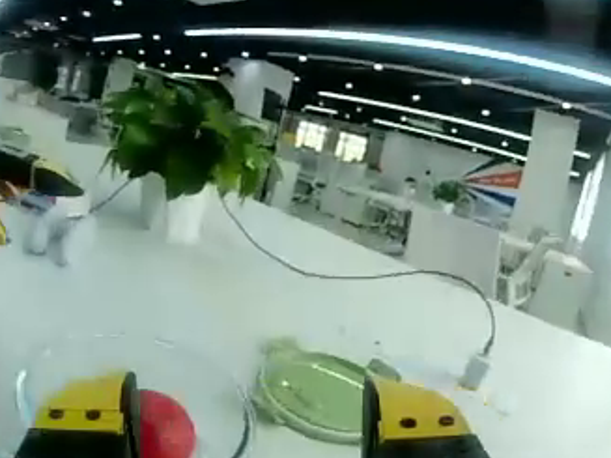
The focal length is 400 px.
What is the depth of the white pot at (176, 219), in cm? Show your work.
Actual span: about 13.4 cm
Edge pixels: (140, 202), (201, 218)
Span in pixels = sqrt((201 - 140)^2 + (218 - 202)^2) = 63 px
Depth = focal length * actual span / span in pixels = 400 * 13.4 / 63 = 85.1 cm
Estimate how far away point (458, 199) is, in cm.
372.7
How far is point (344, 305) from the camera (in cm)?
69.0
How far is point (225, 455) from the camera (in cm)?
27.2
